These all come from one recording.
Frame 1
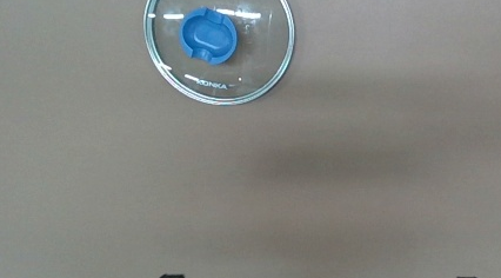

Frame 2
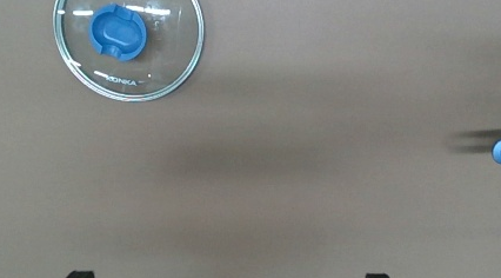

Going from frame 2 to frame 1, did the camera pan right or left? Left.
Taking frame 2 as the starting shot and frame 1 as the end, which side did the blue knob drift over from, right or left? Left.
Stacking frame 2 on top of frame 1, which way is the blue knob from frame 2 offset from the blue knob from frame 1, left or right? Left.
